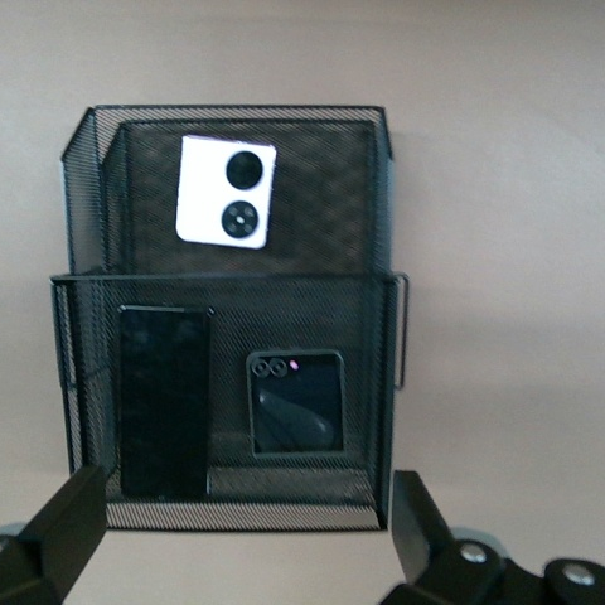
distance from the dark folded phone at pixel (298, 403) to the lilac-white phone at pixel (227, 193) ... 17.8 cm.
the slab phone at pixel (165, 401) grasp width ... 7.1 cm.
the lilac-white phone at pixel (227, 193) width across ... 7.6 cm.
